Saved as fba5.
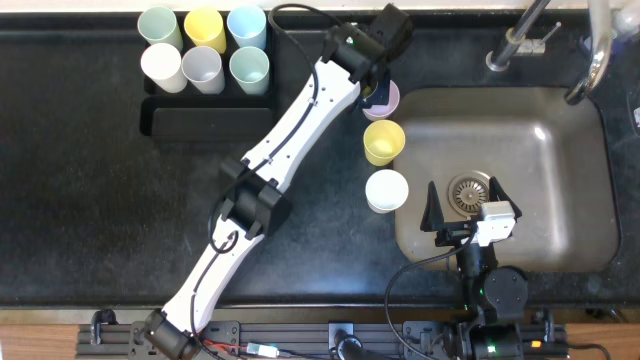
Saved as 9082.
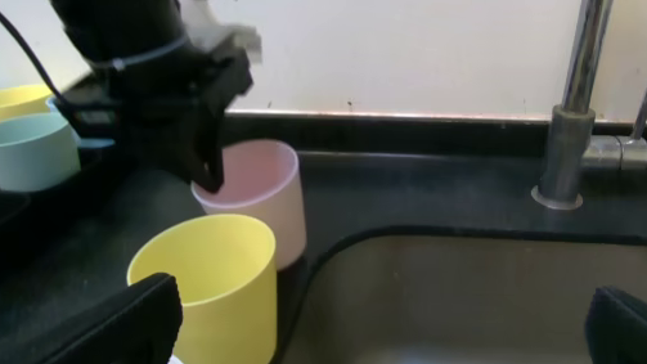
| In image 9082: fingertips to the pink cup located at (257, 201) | 0.203 m |
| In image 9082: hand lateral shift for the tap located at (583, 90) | Right 0.164 m |
